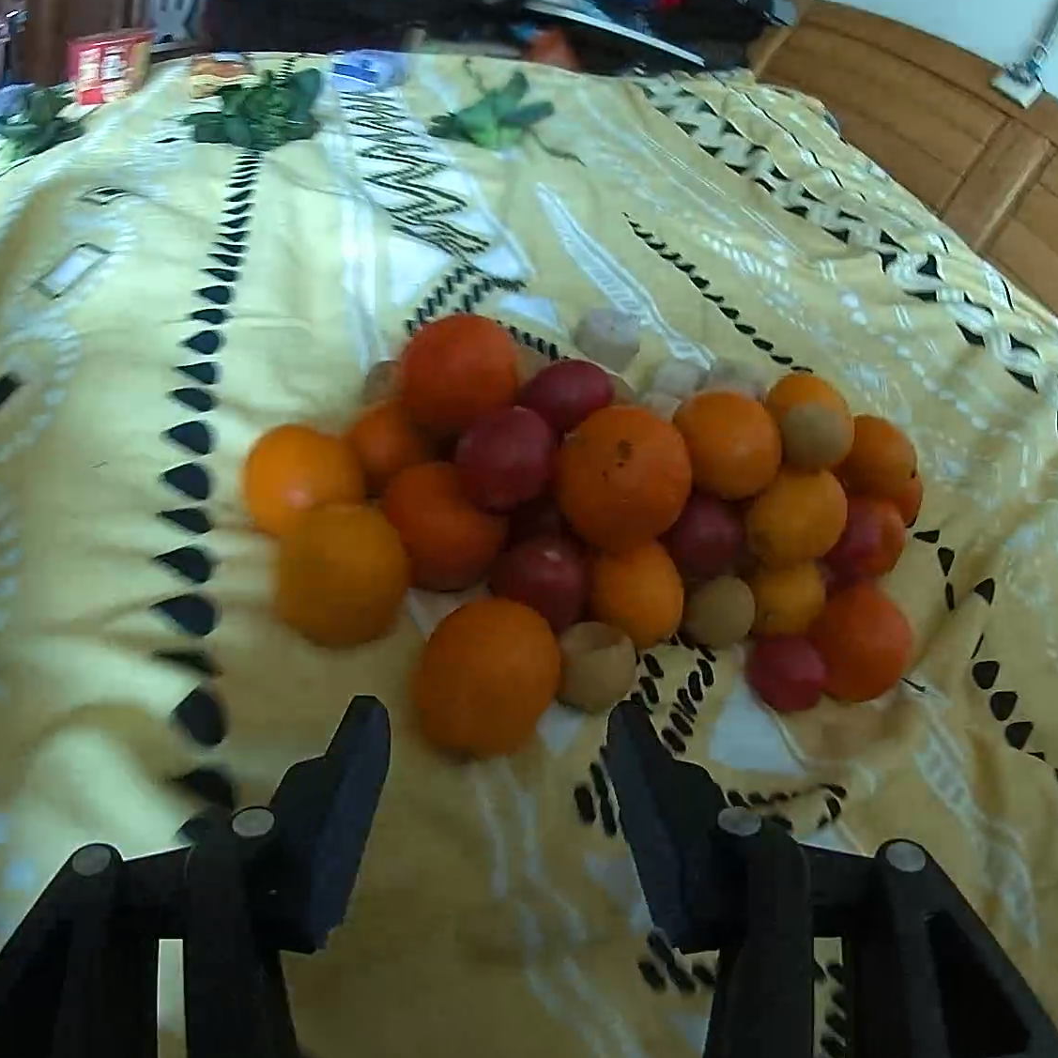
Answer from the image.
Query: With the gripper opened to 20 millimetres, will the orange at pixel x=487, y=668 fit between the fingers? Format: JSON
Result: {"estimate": false}
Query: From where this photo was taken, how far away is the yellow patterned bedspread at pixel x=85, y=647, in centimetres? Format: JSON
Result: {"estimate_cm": 11.3}
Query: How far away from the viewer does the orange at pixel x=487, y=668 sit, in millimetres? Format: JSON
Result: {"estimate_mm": 129}
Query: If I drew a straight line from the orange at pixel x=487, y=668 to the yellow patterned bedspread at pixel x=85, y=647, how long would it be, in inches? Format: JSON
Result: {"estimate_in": 3.9}
